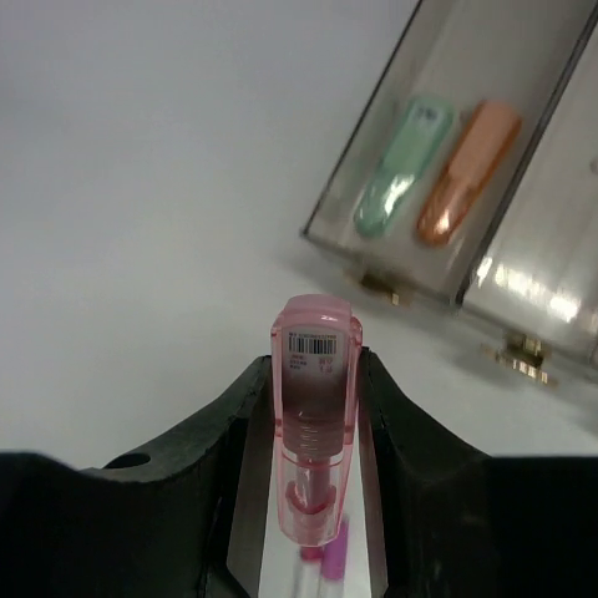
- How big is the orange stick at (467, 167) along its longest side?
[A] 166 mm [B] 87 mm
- [B]
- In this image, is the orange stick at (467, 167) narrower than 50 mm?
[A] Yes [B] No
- [A]
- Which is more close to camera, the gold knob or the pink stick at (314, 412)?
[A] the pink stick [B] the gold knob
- [A]
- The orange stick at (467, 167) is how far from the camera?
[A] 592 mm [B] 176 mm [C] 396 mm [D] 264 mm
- [D]
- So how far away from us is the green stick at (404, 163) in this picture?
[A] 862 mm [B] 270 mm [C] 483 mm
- [B]
